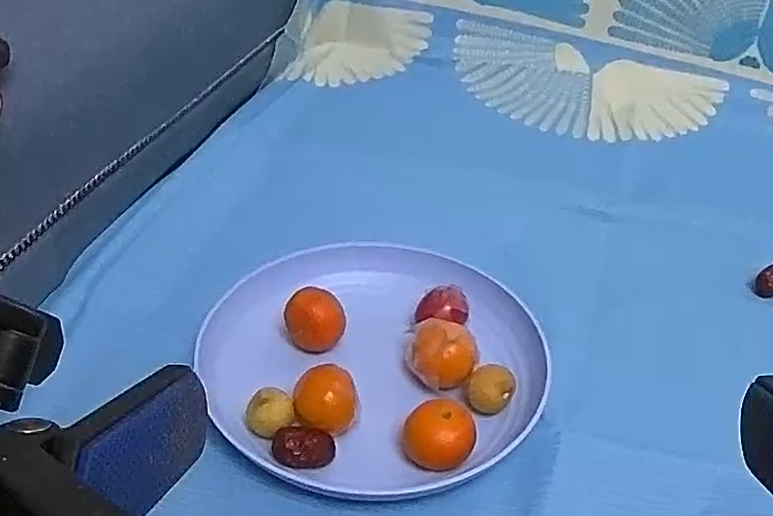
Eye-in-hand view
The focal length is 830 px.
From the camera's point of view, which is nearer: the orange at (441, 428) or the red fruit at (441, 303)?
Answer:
The orange
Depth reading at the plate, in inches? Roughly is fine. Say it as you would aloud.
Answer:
Eighteen inches
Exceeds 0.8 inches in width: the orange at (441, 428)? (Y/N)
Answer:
Y
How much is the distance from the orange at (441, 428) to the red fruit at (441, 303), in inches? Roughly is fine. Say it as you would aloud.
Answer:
Four inches
